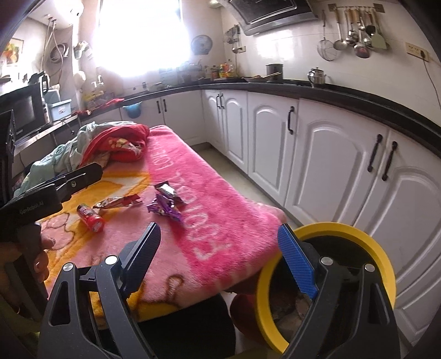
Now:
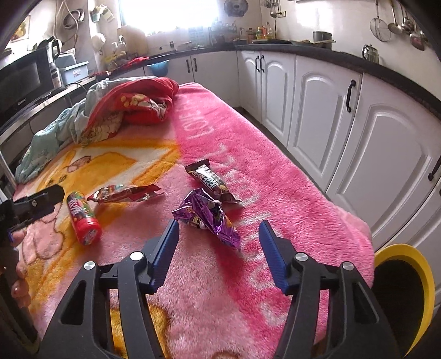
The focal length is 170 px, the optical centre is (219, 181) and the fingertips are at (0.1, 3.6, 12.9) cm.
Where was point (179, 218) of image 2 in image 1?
[150, 210]
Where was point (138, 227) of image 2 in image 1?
[127, 220]
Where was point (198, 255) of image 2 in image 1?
[160, 227]
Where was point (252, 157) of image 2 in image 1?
[195, 178]
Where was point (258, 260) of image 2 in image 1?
[193, 227]
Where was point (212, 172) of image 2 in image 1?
[170, 187]
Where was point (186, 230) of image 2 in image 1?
[154, 216]
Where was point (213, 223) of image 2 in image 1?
[168, 209]
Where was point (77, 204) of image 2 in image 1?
[87, 209]
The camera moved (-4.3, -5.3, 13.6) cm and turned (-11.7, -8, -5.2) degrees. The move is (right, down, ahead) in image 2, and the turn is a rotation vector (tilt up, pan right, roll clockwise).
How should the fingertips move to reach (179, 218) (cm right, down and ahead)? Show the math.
Match in image 1: (150, 210)
Lens distortion: small
Without the rotation = (150, 210) rotated by (11.7, 8, 5.2) degrees = (176, 170)
Disparity in y = 170 - 218 = -48 px
Pixels from centre = 170 - 181 = -11 px
Depth = (focal length * move down - pixels from centre * move ahead) / disparity = (170 * (-5.3) - (-11) * 13.6) / (-48) = (-901 - (-149.6)) / (-48) = -751.4 / (-48) = 15.7 cm
Right of the camera ≈ -3.8 cm
Down from the camera ≈ 3.5 cm
From the fingertips = (right, down, depth) - fingertips = (-3.8, 3.5, 15.7) - (0.1, 3.6, 12.9) = (-3.9, -0.1, 2.8) cm
Between the fingers? no
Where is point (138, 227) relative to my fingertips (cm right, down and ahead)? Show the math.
Match in image 1: (127, 220)
Lens distortion: large, but it mostly cancels out here
Without the rotation = (127, 220) rotated by (11.7, 8, 5.2) degrees = (156, 177)
Disparity in y = 177 - 227 = -50 px
Pixels from centre = 177 - 181 = -4 px
Depth = (focal length * move down - pixels from centre * move ahead) / disparity = (170 * (-5.3) - (-4) * 13.6) / (-50) = (-901 - (-54.4)) / (-50) = -846.6 / (-50) = 16.9 cm
Right of the camera ≈ -9.0 cm
Down from the camera ≈ 5.1 cm
From the fingertips = (right, down, depth) - fingertips = (-9.0, 5.1, 16.9) - (0.1, 3.6, 12.9) = (-9.1, 1.5, 4.0) cm
Between the fingers? no
